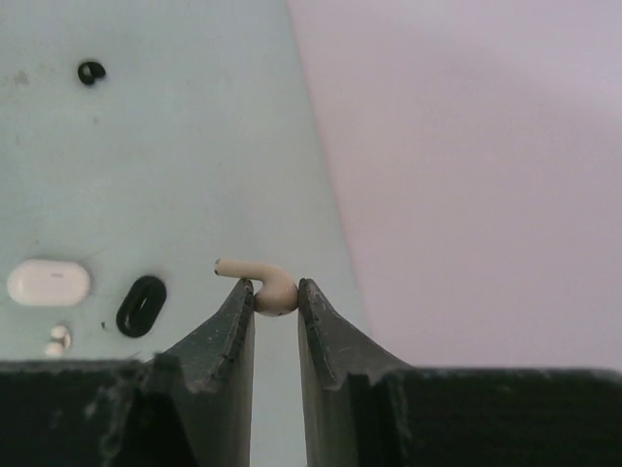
Weighing pixel (362,26) against pixel (48,223) for camera distance, the nearer is pixel (48,223).
Between pixel (362,26) and pixel (452,122), the distance is 7.5 inches.
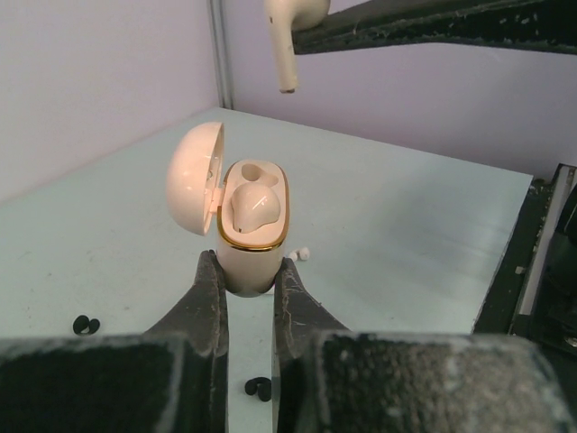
Weighing pixel (275,35) against pixel (378,268) for camera distance, the nearer is pixel (275,35).
Between pixel (126,376) and pixel (378,268), the distance is 18.3 inches.
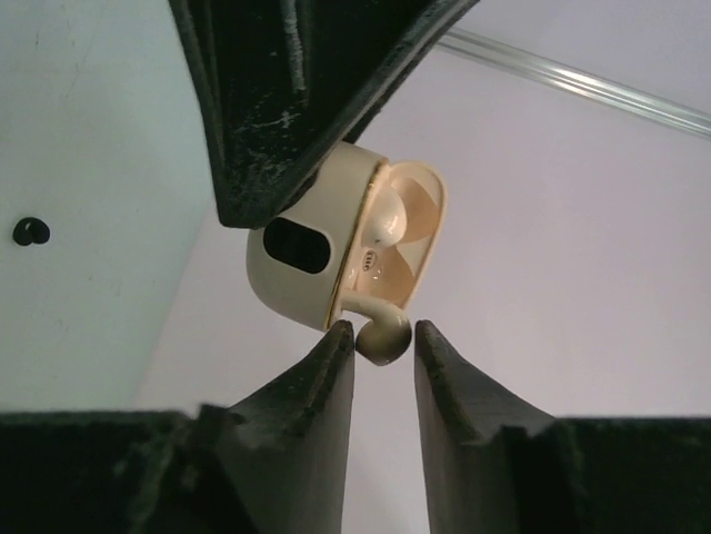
Weighing pixel (242,382) against pixel (33,184) for camera distance, the nearer is pixel (33,184).
Between pixel (273,91) and pixel (242,382), the distance is 27.3 inches.
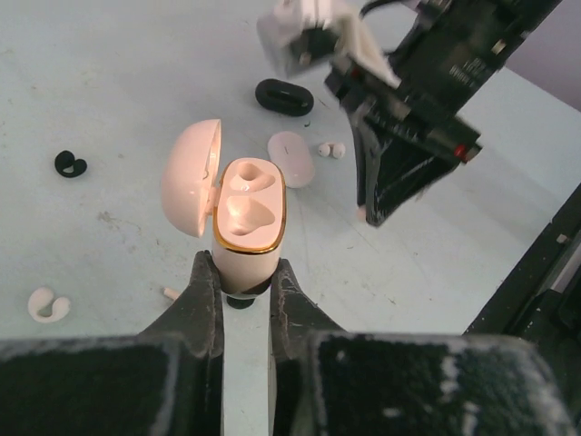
Weighing pixel (525,115) against pixel (446,26) for camera distance, the nearer is pixel (446,26).
Between pixel (469,218) and pixel (517,40), the distance is 8.3 inches.
